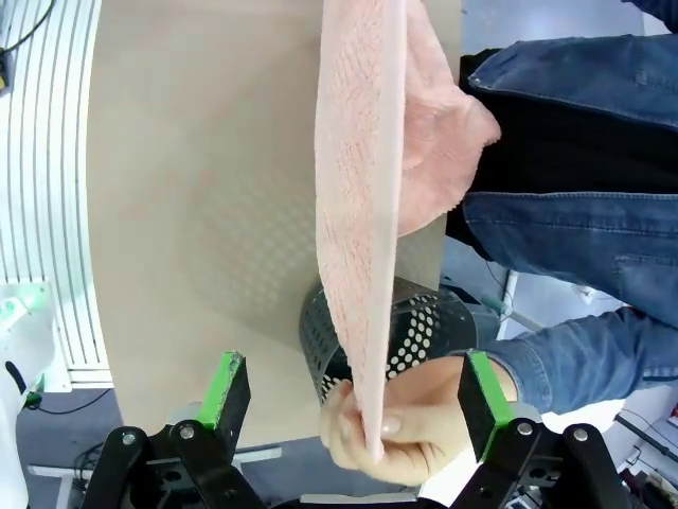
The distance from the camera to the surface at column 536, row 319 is 82 in.
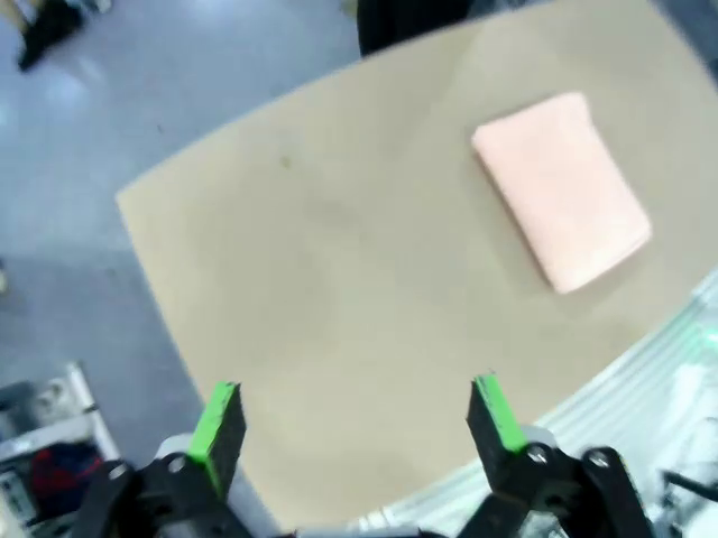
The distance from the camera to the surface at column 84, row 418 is 51 in.
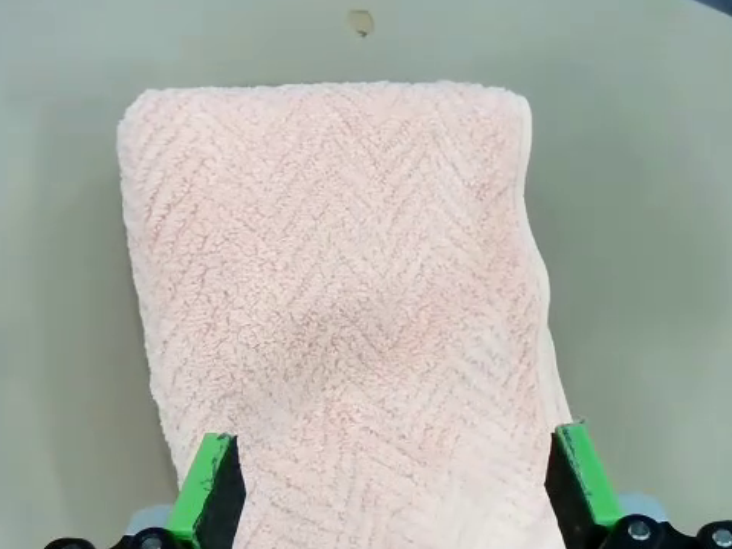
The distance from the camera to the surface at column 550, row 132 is 14 in.
